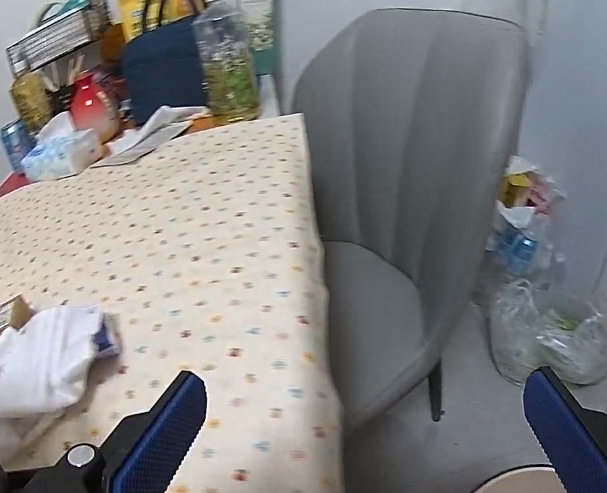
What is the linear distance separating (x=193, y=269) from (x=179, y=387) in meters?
0.26

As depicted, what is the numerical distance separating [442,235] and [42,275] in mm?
528

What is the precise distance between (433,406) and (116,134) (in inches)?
36.68

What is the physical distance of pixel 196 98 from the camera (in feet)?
2.25

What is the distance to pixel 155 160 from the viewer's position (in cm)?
56.8

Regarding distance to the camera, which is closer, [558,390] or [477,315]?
[558,390]

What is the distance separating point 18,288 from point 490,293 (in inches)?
43.57

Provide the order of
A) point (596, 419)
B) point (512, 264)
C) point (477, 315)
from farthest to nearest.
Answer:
point (477, 315) → point (512, 264) → point (596, 419)

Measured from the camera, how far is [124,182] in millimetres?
528

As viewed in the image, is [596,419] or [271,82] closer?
[596,419]

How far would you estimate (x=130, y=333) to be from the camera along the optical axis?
0.29 metres

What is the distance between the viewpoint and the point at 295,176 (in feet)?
1.54

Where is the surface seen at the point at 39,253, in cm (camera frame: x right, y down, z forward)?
(-32.9, 0.6, 42.1)

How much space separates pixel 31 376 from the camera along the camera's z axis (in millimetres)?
223

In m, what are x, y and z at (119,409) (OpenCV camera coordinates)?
(-0.129, 0.108, 0.238)

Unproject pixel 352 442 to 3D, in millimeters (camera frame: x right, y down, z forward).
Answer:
(109, 488, 914)

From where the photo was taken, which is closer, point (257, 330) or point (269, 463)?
point (269, 463)

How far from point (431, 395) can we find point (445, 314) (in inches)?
15.01

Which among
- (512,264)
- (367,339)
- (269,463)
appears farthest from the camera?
(512,264)

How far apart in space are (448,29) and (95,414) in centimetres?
66.8

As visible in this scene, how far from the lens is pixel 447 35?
546mm

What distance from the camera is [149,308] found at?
1.035ft

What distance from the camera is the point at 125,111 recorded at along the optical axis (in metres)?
0.81
